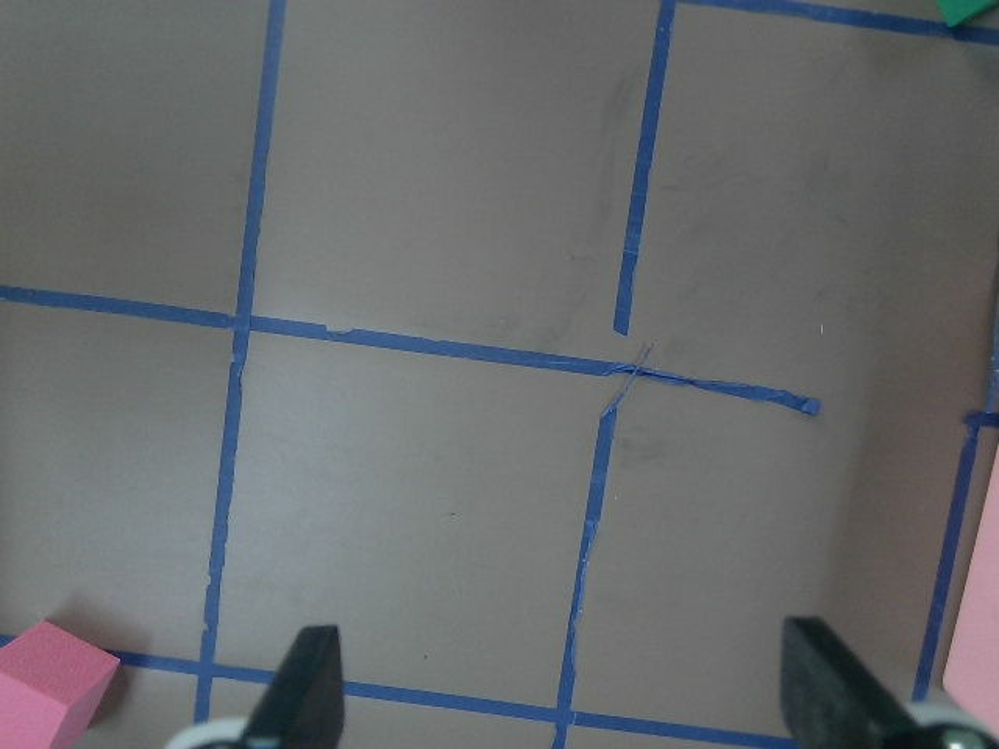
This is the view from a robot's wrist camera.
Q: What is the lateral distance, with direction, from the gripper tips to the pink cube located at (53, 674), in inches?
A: Left: 11.6 inches
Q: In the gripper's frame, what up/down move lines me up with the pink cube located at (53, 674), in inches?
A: Down: 6.2 inches
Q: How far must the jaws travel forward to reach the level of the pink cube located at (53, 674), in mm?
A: Approximately 270 millimeters
